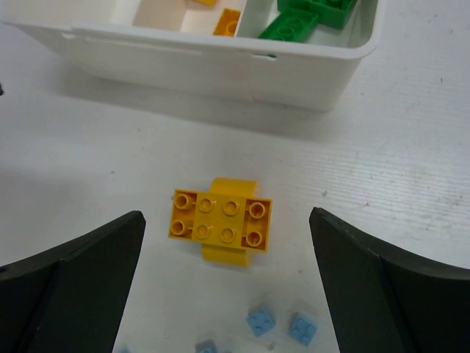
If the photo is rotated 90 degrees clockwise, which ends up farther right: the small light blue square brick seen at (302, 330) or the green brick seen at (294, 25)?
the green brick
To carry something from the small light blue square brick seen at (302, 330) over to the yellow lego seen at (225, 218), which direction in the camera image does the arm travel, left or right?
left
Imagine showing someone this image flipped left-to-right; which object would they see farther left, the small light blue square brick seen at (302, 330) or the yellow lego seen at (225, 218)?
the small light blue square brick
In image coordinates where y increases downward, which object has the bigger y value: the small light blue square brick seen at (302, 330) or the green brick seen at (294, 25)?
the small light blue square brick
